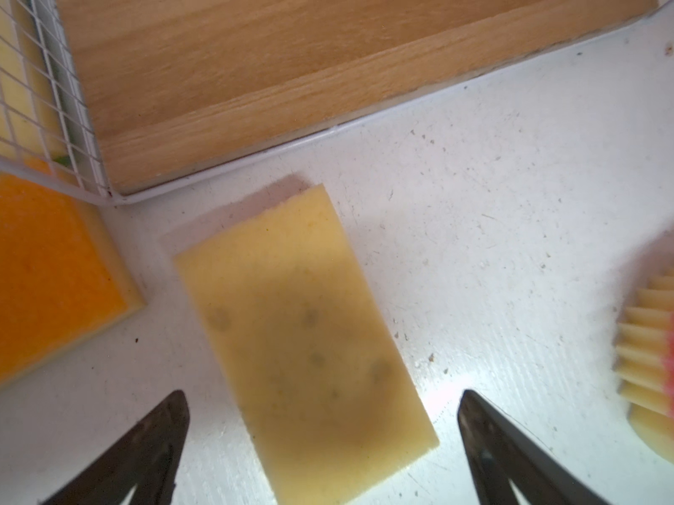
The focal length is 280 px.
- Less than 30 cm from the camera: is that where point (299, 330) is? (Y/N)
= Y.
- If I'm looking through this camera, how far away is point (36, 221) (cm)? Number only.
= 10.9
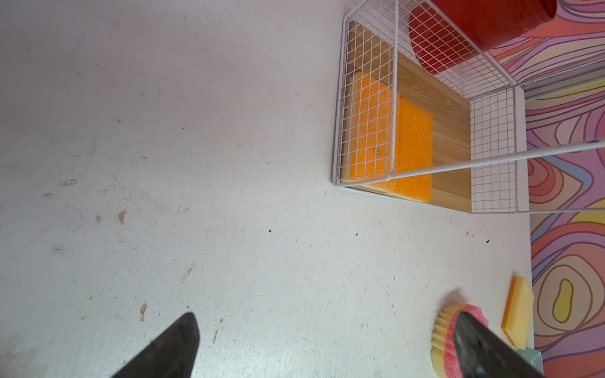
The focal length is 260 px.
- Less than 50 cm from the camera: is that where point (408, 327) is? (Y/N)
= Y.
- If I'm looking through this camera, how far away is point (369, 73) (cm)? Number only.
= 30.9
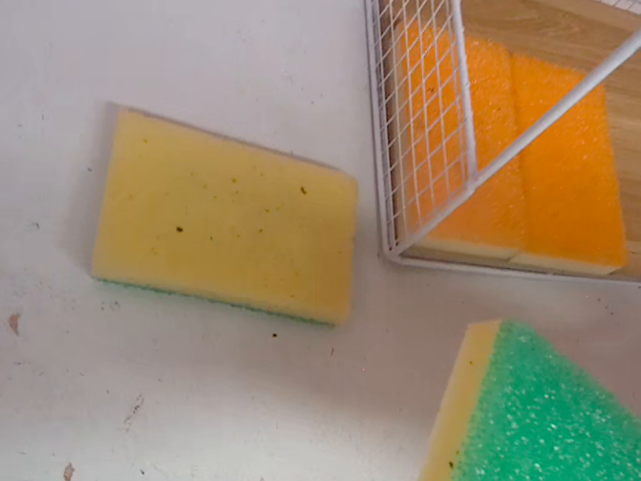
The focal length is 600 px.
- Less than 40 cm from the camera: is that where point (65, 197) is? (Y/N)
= Y.
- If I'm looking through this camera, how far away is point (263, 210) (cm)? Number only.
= 28.6
